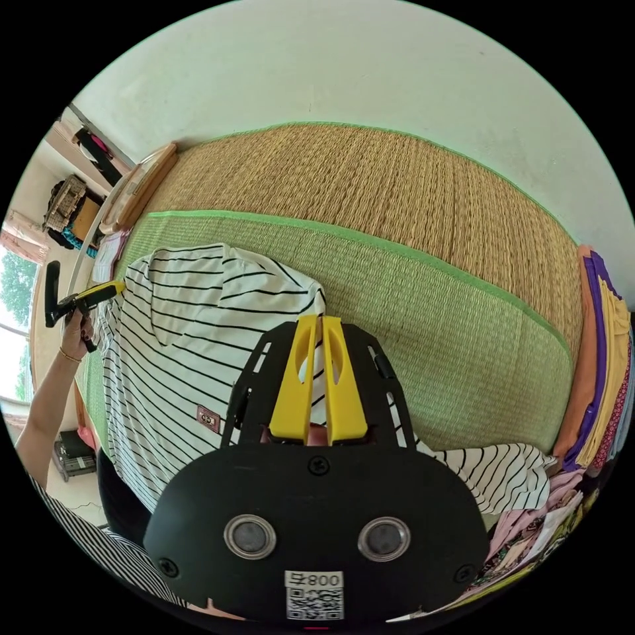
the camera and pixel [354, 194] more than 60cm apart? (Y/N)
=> N
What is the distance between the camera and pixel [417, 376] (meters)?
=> I'd say 0.204m.
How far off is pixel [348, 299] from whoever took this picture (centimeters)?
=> The depth is 23.2cm.
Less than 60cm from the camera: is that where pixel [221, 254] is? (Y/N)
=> Y
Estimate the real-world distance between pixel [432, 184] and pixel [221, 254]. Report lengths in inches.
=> Straight line: 14.8in.
